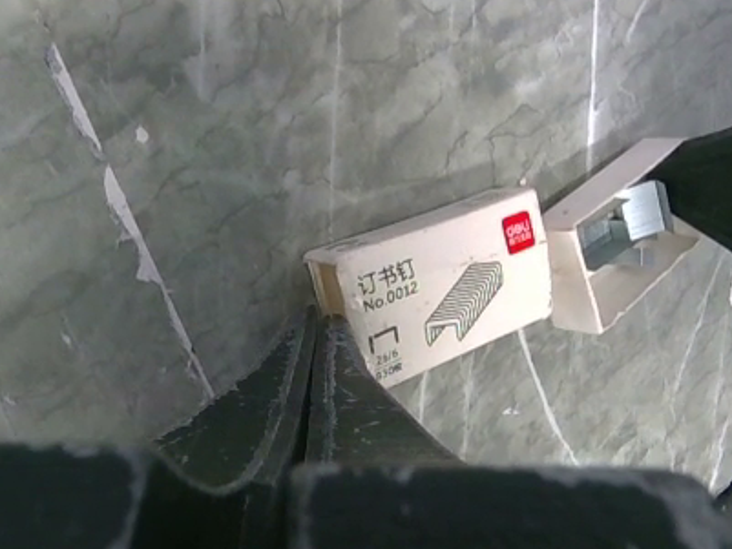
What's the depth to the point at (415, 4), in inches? 6 in
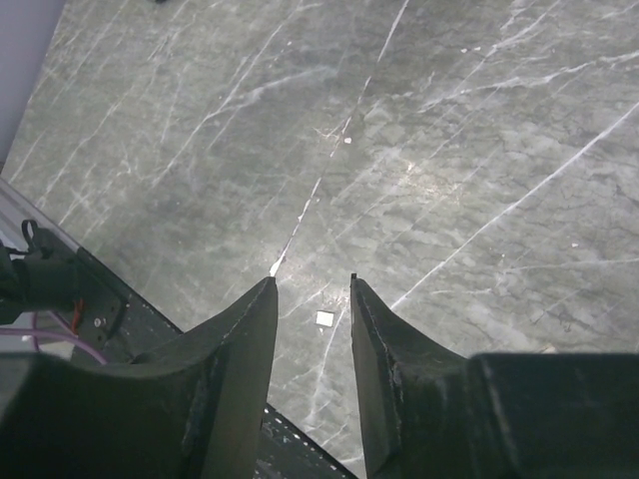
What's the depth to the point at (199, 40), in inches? 18 in
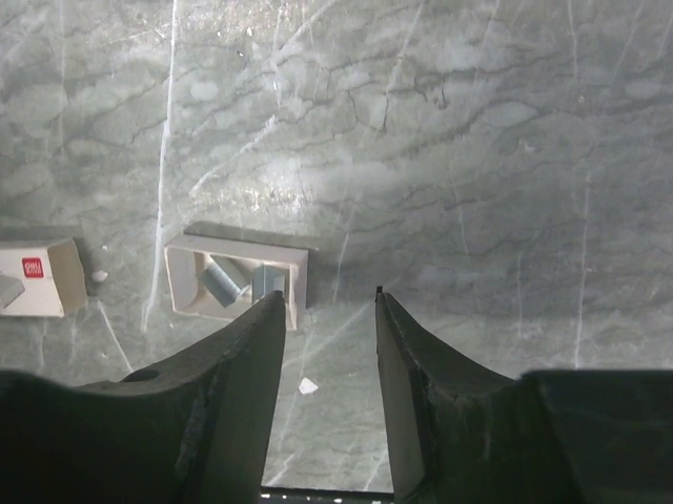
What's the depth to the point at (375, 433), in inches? 8 in
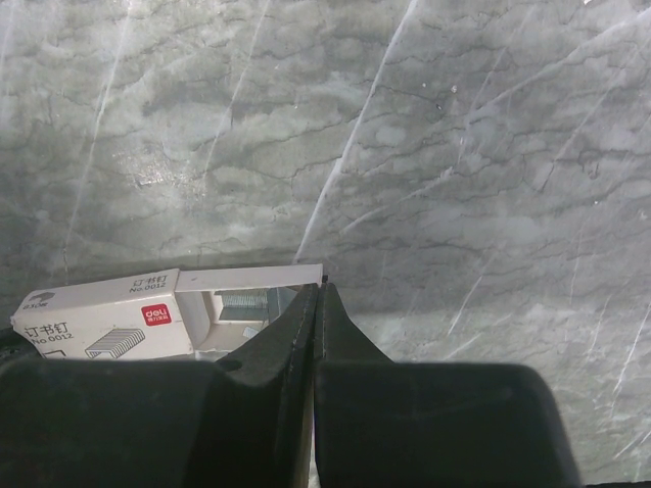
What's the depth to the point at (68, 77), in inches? 5 in
